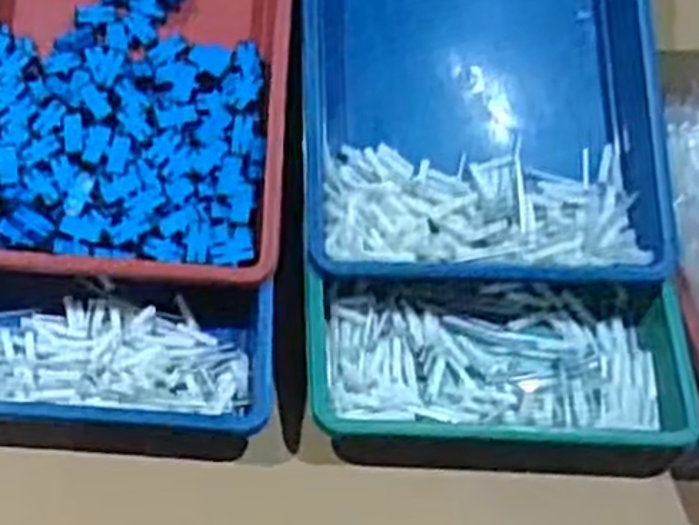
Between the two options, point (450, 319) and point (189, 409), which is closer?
point (189, 409)

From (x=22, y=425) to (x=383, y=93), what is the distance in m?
0.35

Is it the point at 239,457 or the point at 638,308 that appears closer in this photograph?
the point at 239,457

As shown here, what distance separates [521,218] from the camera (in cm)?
71.5

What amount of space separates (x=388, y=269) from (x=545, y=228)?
11.2 centimetres

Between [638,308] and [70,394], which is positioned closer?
[70,394]

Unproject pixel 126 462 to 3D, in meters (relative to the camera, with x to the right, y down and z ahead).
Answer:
(-0.138, 0.125, 0.601)

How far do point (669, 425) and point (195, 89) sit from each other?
380mm

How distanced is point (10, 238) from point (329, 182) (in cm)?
22.1

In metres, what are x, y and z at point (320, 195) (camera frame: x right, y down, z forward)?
(-0.021, -0.045, 0.689)

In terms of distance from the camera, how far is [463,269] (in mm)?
694

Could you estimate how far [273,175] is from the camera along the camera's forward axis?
2.228 feet

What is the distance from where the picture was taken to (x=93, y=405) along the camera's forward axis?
618mm

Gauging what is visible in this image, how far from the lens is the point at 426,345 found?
2.245 feet

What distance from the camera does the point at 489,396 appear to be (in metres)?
0.67

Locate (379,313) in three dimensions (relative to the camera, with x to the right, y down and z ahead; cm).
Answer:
(1.8, 3.5, 68.7)

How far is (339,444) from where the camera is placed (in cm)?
64.2

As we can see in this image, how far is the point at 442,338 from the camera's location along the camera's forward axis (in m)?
0.69

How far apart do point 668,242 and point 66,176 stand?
40.1 centimetres

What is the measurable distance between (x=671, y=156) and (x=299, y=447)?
324 mm

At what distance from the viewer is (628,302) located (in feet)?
2.38
